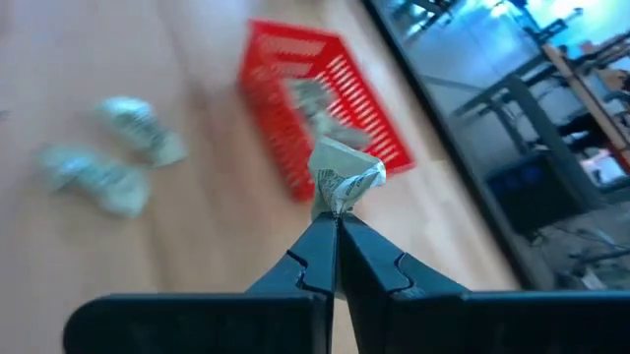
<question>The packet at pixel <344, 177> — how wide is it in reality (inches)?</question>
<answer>About 1.0 inches.</answer>
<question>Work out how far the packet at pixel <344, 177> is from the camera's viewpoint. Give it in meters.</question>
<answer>About 0.110 meters.</answer>
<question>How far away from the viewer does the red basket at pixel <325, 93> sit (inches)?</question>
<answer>About 11.7 inches.</answer>
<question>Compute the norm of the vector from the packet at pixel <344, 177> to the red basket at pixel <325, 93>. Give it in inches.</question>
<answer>About 8.0 inches.</answer>
